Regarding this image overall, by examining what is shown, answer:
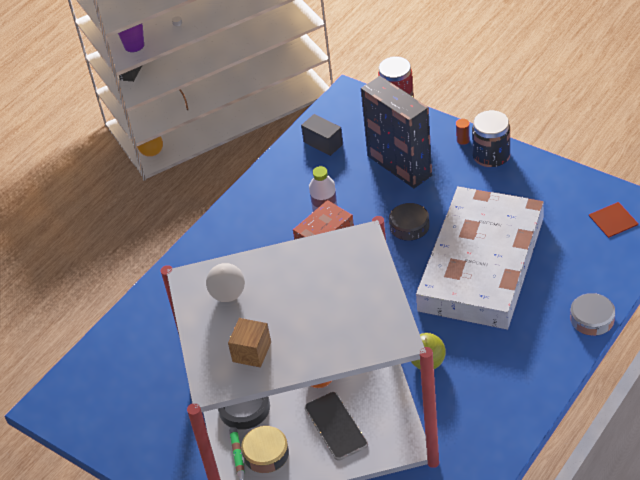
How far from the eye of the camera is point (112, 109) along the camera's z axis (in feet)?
13.371

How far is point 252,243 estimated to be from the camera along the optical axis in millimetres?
2789

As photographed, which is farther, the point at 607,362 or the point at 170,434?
the point at 607,362

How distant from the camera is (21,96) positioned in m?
4.405

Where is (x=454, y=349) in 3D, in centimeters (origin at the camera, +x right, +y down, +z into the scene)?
(26.2, 21.4, 254.0)

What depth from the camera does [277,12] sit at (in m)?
4.101

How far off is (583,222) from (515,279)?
0.257 meters

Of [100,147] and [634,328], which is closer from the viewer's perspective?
[634,328]

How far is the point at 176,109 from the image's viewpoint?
4045 millimetres

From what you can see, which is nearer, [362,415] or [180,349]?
[362,415]

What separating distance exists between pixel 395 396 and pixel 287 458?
24.0 cm

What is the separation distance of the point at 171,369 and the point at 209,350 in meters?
0.417

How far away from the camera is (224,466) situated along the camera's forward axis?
2.392 meters

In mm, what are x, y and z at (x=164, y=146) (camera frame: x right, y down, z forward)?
(-495, -297, 4142)

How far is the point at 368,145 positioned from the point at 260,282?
72.5 centimetres

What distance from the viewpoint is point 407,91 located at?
293.4cm

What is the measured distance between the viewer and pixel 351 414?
2442 mm

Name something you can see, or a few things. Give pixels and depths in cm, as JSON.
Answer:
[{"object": "box", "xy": [481, 257], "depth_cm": 262.4}]
